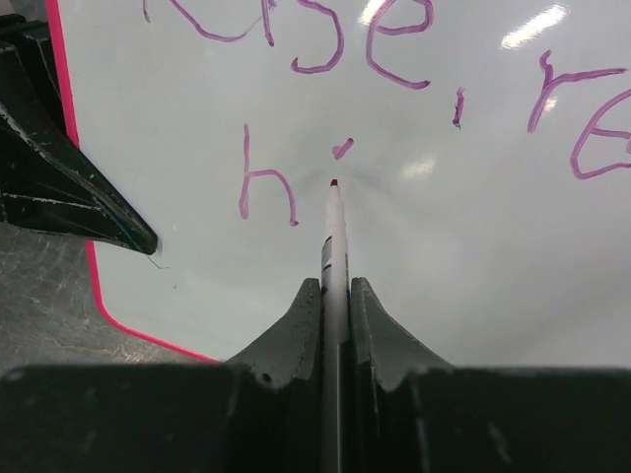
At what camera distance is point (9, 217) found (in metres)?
0.245

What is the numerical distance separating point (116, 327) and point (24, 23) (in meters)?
0.202

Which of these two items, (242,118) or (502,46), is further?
(242,118)

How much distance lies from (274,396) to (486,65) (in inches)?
6.08

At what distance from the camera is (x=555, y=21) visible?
0.143 m

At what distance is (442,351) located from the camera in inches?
9.73

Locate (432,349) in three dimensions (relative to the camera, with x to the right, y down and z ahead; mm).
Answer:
(70, 67, 249)

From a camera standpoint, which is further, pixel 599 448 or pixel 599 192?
pixel 599 192

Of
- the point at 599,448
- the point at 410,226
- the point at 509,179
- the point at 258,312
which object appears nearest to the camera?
the point at 599,448

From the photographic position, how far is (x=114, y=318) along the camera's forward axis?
318 millimetres

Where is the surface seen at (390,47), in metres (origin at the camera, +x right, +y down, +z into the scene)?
(0.030, -0.073, 0.164)

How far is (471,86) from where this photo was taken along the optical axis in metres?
0.162

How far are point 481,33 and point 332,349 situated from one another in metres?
0.125

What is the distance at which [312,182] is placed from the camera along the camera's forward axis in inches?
8.16

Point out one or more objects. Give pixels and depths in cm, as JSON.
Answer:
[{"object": "whiteboard", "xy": [520, 256], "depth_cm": 19.8}, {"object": "marker", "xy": [333, 236], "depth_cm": 16.0}]

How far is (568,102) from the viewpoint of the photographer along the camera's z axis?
0.155 meters

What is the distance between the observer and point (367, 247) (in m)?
0.220

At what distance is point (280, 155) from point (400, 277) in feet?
0.292
